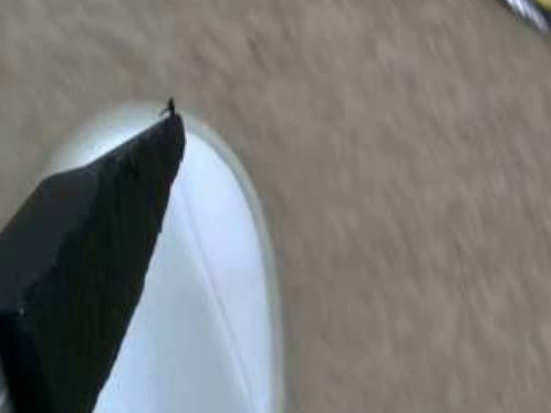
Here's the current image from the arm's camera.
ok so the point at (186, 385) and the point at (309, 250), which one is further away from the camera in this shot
the point at (309, 250)
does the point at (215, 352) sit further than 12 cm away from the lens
yep
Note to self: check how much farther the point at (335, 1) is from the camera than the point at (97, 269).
~24.8 cm
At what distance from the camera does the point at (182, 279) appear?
~23.7 cm
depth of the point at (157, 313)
~23.4 cm
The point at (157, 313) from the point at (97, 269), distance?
~14.3 cm
